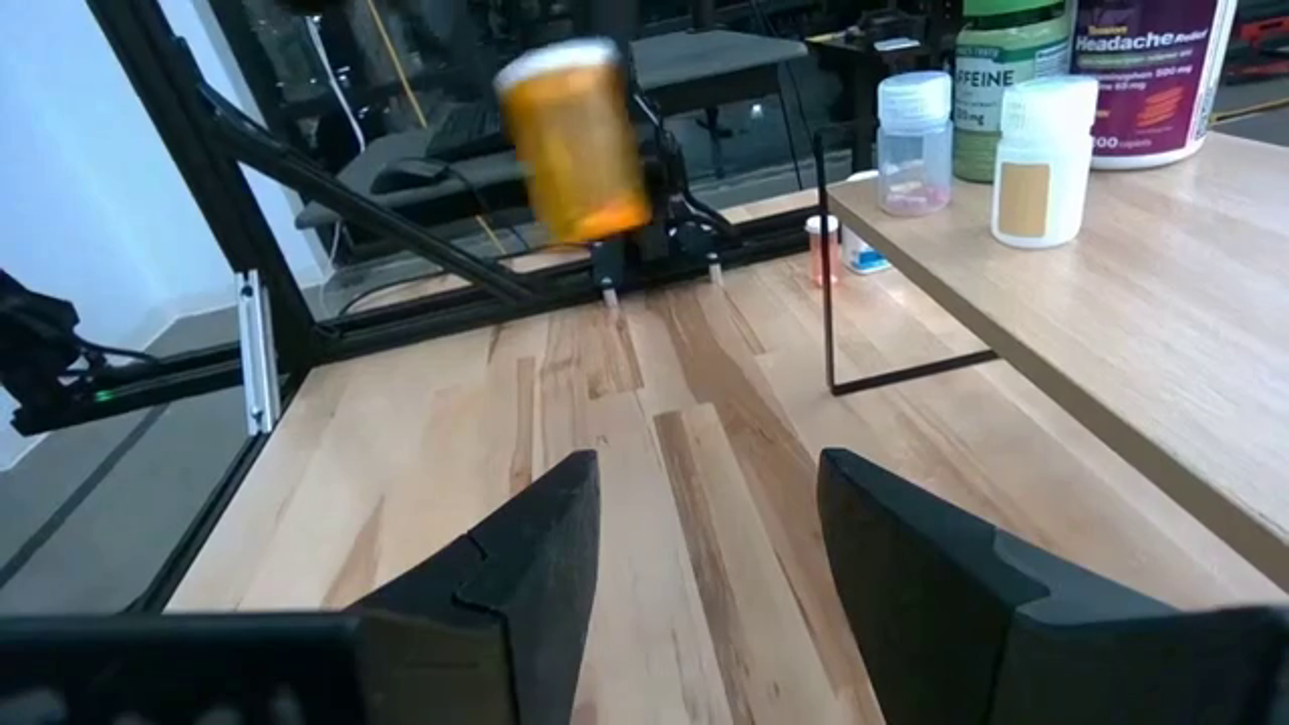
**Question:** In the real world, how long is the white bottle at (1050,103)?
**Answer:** 2.6in.

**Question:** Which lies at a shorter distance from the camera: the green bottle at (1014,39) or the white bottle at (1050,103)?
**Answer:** The white bottle.

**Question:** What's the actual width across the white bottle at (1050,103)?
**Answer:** 1.3in.

